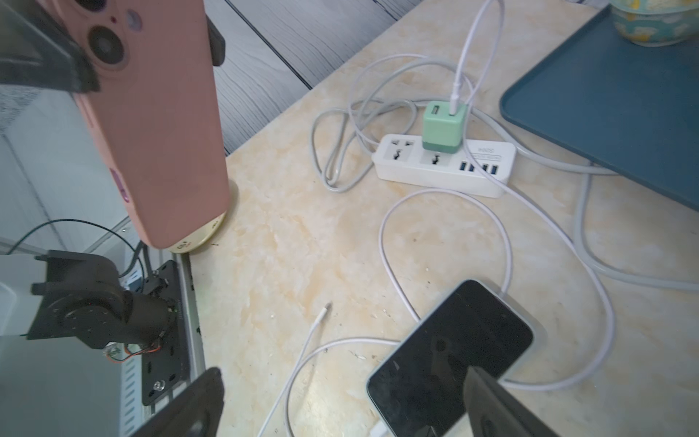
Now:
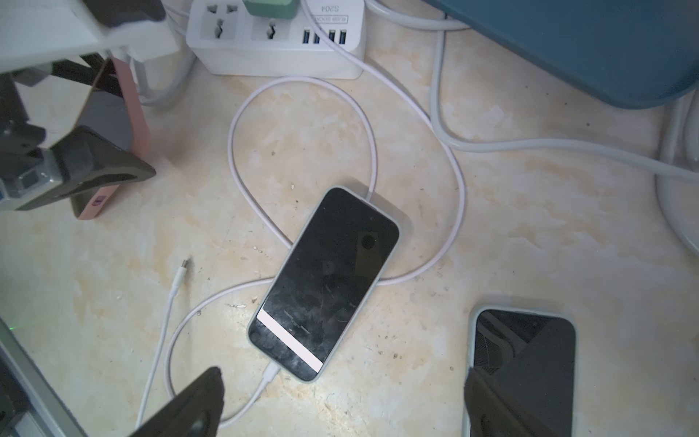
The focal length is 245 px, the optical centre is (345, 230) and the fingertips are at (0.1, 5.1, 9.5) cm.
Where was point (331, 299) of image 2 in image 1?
[452, 380]
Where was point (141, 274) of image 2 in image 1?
[291, 304]
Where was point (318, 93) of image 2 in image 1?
[462, 203]
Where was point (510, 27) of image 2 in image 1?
[673, 181]
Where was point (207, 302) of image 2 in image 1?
[334, 344]
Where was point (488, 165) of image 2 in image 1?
[643, 298]
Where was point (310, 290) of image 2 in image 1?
[431, 364]
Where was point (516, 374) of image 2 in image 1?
out of view
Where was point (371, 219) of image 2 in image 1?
[503, 317]
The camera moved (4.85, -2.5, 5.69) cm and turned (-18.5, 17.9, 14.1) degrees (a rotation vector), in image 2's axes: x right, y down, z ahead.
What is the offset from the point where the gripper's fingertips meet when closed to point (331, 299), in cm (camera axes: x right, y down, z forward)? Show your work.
In image 1: (452, 380)
Lens distortion: small
Without the rotation = (452, 380) rotated by (18.5, -17.9, -14.1) degrees = (381, 263)
Parallax in x = 381 - 331 = 50 px
Pixels from centre = 381 - 345 = 36 px
Depth = (focal length * move right - pixels from centre * move ahead) / parallax = (245 * 4.85 - 36 * 5.69) / 50 = (1188.25 - 204.84) / 50 = 983.41 / 50 = 19.7 cm
Right of the camera ~ -1.1 cm
Down from the camera ~ 5.2 cm
From the fingertips = (right, down, depth) - fingertips = (-1.1, 5.2, 19.7) - (0.1, 5.1, 9.5) = (-1.2, 0.1, 10.2) cm
If I closed now, would that point be between the fingertips? no
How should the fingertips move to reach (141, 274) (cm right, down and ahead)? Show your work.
In image 1: (291, 304)
Lens distortion: small
Without the rotation = (291, 304) rotated by (18.5, -17.9, -14.1) degrees = (220, 248)
Parallax in x = 220 - 141 = 79 px
Pixels from centre = 220 - 345 = -125 px
Depth = (focal length * move right - pixels from centre * move ahead) / parallax = (245 * 4.85 - (-125) * 5.69) / 79 = (1188.25 - (-711.25)) / 79 = 1899.5 / 79 = 24.0 cm
Right of the camera ~ -20.1 cm
Down from the camera ~ 4.0 cm
From the fingertips = (right, down, depth) - fingertips = (-20.1, 4.0, 24.0) - (0.1, 5.1, 9.5) = (-20.2, -1.1, 14.5) cm
If I closed now, would that point be between the fingertips? no
